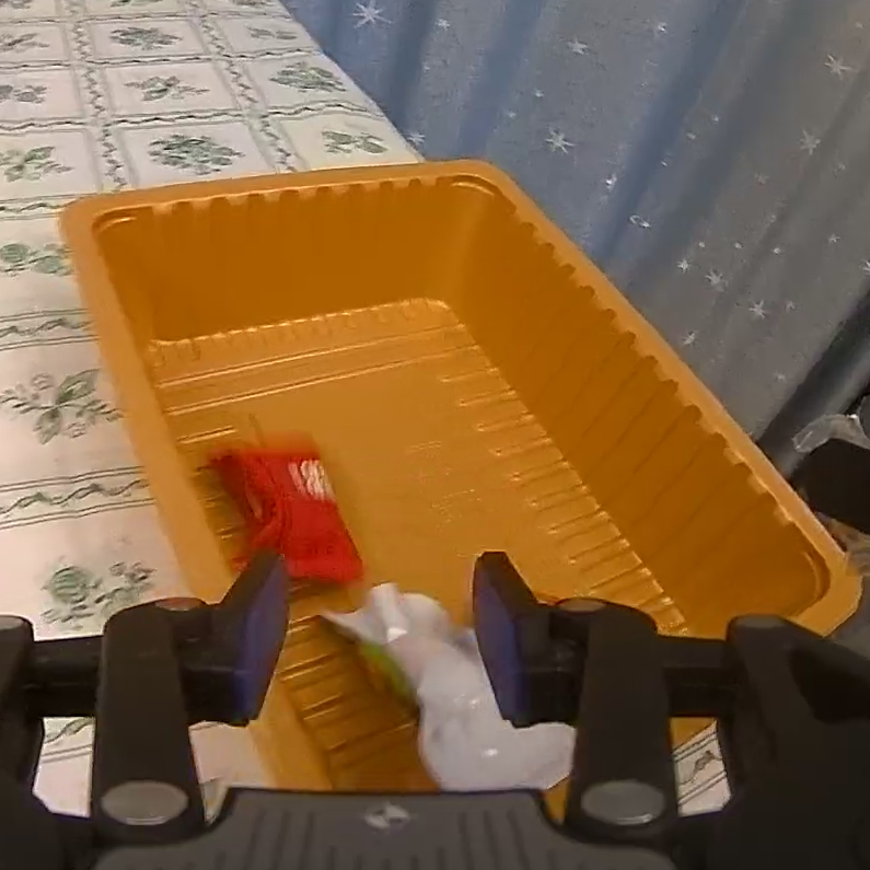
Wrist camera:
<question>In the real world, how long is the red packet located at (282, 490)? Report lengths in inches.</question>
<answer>2.0</answer>
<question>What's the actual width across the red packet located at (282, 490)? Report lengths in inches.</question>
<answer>1.3</answer>
